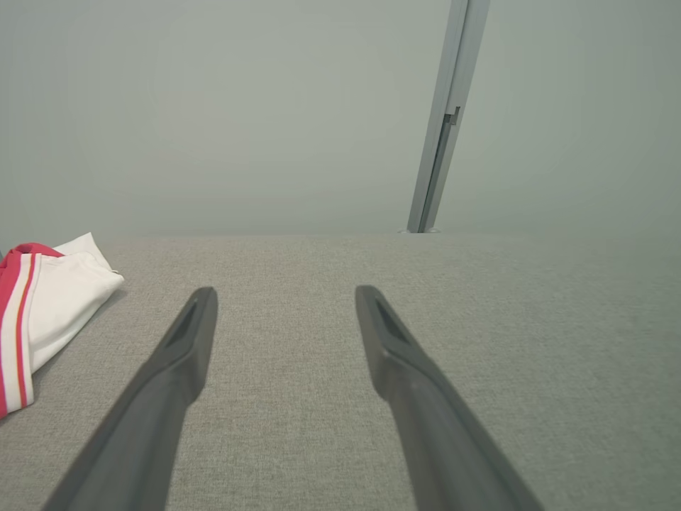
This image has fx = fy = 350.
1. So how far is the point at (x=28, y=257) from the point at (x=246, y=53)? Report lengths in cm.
50.6 centimeters
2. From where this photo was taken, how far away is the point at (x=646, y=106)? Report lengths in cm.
78.6 centimeters
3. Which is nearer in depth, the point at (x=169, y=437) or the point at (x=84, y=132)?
the point at (x=169, y=437)
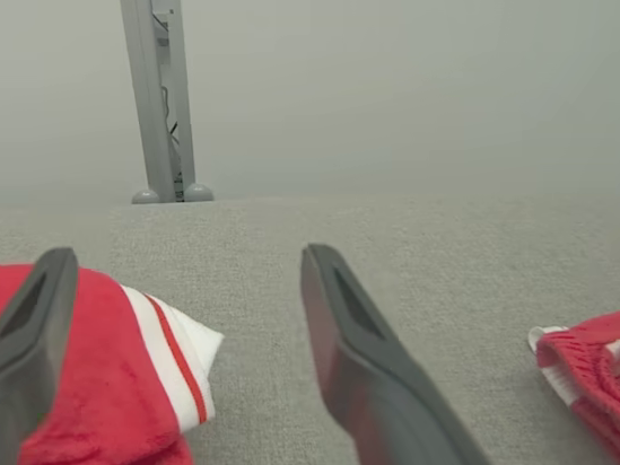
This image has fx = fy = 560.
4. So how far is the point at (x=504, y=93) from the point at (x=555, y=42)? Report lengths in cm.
7.5 centimeters
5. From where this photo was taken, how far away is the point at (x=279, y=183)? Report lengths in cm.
77.2 centimeters
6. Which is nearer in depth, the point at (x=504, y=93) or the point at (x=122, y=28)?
the point at (x=122, y=28)
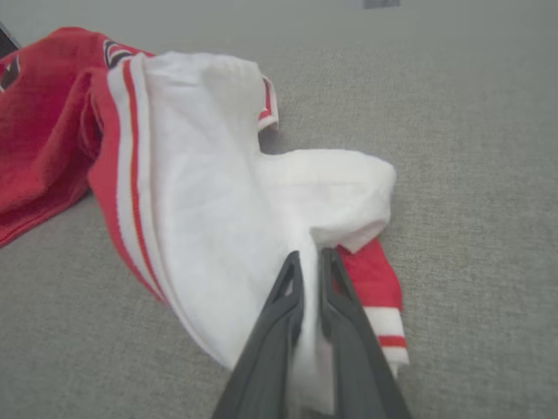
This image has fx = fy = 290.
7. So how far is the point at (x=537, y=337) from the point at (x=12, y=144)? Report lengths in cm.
25.7 centimeters
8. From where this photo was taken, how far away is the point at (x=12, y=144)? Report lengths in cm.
17.1 centimeters
